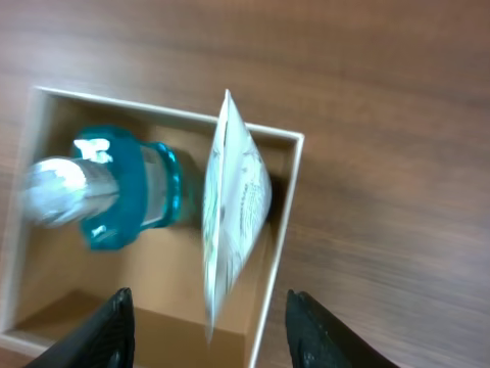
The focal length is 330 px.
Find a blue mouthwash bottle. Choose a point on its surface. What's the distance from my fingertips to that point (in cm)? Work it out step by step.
Where the fingertips would meet: pixel (217, 304), depth ~ 9.5 cm
Blue mouthwash bottle: pixel (125, 188), depth ~ 19.1 cm
Forward = object depth - fingertip depth = 19.1 - 9.5 = 9.6 cm
Right of the fingertips ~ -5.4 cm
Down from the fingertips ~ -3.2 cm
Distance = sqrt(forward**2 + right**2 + down**2) = sqrt(9.6**2 + (-5.4)**2 + (-3.2)**2) = 11.5 cm
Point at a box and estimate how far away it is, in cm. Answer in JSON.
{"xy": [61, 277], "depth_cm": 31.1}
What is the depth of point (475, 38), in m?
0.292
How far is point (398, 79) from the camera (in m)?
0.300
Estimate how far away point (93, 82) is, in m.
0.333
